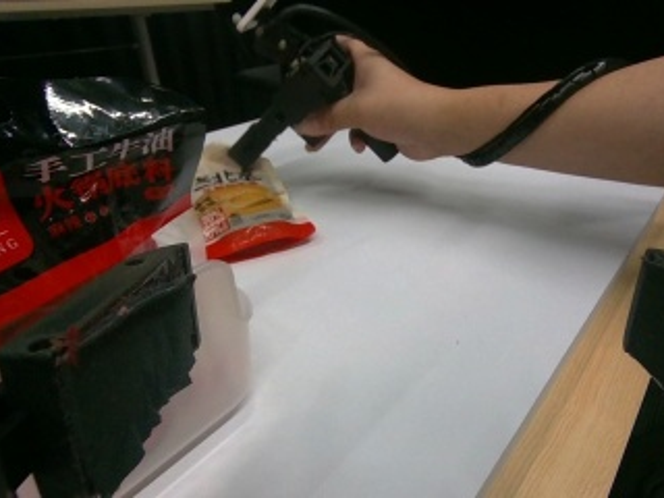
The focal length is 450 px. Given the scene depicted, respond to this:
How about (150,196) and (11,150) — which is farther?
(150,196)

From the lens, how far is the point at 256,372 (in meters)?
0.24

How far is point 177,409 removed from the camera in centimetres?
18.4

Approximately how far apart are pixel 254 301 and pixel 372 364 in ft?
0.30

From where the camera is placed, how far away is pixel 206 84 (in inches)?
95.53

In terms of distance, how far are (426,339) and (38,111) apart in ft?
0.68

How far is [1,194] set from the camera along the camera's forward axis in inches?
5.17

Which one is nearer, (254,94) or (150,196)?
(150,196)

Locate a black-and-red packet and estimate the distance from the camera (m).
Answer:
(44, 196), 0.140 m

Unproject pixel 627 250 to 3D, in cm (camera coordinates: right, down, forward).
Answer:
(22.8, 0.1, 32.8)

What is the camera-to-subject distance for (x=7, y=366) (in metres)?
0.06

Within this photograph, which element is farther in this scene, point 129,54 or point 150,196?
point 129,54

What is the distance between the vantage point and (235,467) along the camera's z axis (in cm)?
19.6

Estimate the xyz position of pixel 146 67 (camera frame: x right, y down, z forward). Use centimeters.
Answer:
(-68.4, -67.4, 172.6)

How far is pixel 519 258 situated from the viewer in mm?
324

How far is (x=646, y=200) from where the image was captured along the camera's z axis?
0.40m

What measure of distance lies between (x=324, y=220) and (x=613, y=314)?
0.752 ft

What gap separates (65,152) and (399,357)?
0.18 metres
